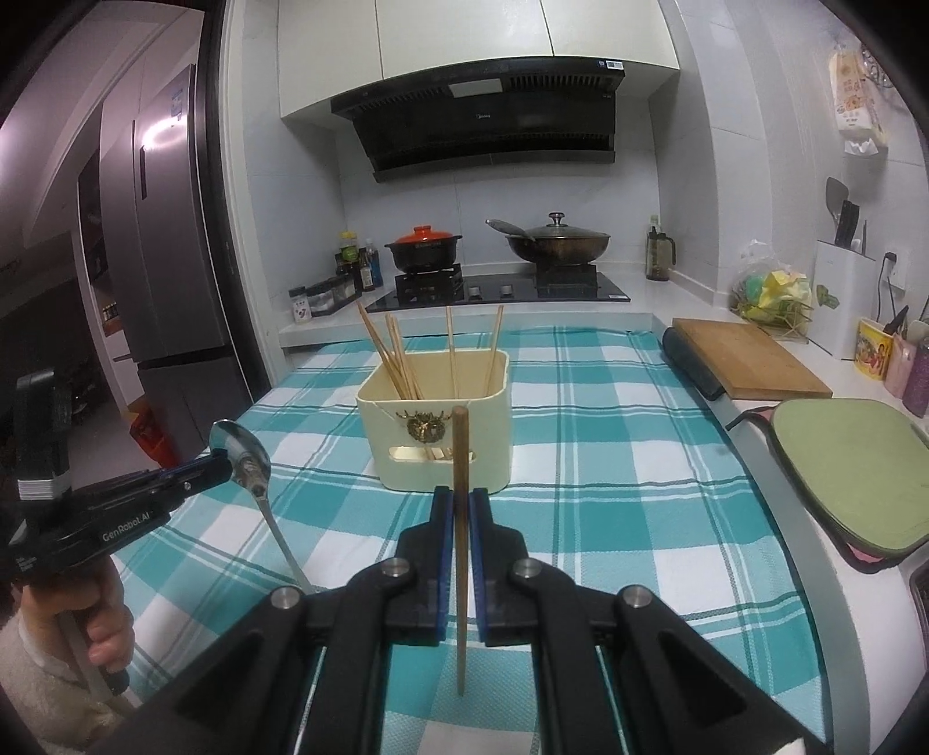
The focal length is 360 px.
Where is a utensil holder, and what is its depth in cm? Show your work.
Location: (407, 434)
Endpoints: (362, 421), (511, 421)
Size in pixels = 511 - 362 = 149 px
True size ≈ 15.7 cm
Distance from the camera = focal length × true size / size in pixels = 360 × 15.7 / 149 = 37.9 cm
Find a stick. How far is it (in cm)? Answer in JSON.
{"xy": [492, 370], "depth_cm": 44.3}
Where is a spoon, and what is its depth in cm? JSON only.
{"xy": [249, 460], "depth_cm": 20.7}
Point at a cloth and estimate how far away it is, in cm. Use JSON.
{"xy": [627, 488], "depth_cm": 36.4}
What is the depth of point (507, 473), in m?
0.394
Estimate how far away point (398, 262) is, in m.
1.063
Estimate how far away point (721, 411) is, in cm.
40.5
